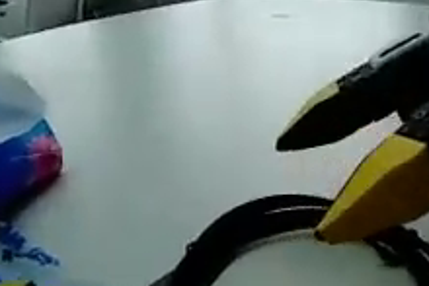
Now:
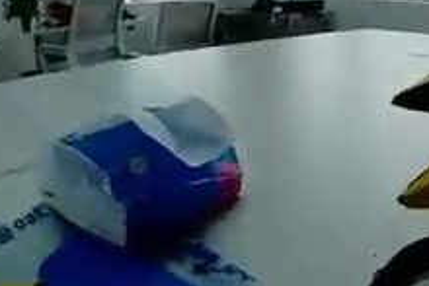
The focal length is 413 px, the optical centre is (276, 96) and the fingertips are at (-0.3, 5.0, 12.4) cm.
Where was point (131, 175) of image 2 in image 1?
out of view
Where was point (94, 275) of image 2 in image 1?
out of view
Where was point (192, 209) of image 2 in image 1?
[4, 191]
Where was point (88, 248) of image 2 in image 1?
out of view
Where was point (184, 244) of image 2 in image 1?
out of view
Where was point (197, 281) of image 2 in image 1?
[0, 268]
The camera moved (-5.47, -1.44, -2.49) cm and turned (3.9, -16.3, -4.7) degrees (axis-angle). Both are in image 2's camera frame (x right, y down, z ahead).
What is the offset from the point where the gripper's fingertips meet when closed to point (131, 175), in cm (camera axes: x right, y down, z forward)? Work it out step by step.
In image 1: out of view, so can't triangulate
Depth ≈ 25.1 cm
Right of the camera ≈ -9.4 cm
Down from the camera ≈ 5.1 cm
From the fingertips = (right, down, depth) - fingertips = (-9.4, 5.1, 25.1) - (-0.3, 5.0, 12.4) = (-9.1, 0.1, 12.7) cm
Between the fingers? no
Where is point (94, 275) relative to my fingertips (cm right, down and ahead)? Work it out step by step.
In image 1: out of view, so can't triangulate
Depth ≈ 20.4 cm
Right of the camera ≈ -10.4 cm
Down from the camera ≈ 10.2 cm
From the fingertips = (right, down, depth) - fingertips = (-10.4, 10.2, 20.4) - (-0.3, 5.0, 12.4) = (-10.1, 5.2, 8.0) cm
Between the fingers? no
